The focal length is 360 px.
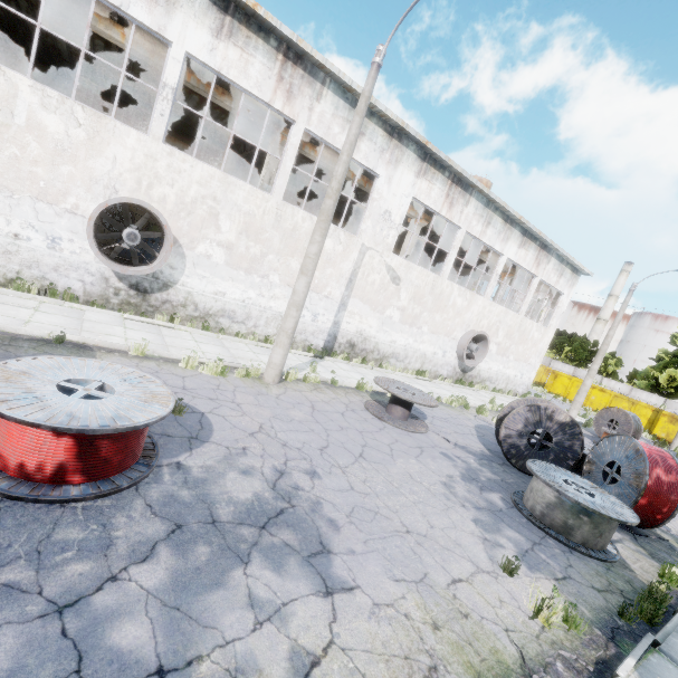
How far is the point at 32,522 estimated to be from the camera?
342 centimetres

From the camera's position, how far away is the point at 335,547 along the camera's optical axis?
15.0 ft

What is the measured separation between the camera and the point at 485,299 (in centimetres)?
2104

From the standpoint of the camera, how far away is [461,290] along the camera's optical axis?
19.7 metres

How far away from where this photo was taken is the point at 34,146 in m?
9.34

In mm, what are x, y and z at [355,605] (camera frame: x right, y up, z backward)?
(179, -2878, -3810)

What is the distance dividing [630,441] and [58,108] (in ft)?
55.6

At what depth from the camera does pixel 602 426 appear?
2109 cm

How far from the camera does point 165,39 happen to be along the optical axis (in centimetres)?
1020

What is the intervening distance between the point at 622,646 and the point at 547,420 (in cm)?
583

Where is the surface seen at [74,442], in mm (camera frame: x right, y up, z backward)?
(-2894, -1138, -3848)

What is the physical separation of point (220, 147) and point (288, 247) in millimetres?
18542

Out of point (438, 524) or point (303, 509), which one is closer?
point (303, 509)

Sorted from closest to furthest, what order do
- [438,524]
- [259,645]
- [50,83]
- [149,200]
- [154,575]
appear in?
[259,645] < [154,575] < [438,524] < [149,200] < [50,83]

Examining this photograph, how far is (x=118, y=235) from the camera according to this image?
36.4ft

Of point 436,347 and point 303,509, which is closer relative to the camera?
point 303,509

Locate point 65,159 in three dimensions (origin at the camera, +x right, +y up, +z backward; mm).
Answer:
(-7474, 4901, -9726)

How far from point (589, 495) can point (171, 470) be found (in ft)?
27.2

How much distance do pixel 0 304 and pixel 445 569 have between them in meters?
11.1

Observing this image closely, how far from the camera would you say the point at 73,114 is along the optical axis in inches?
376

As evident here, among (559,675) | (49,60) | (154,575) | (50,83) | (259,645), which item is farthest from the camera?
(49,60)

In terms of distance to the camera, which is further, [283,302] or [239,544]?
[283,302]

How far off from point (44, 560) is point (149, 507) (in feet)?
3.53
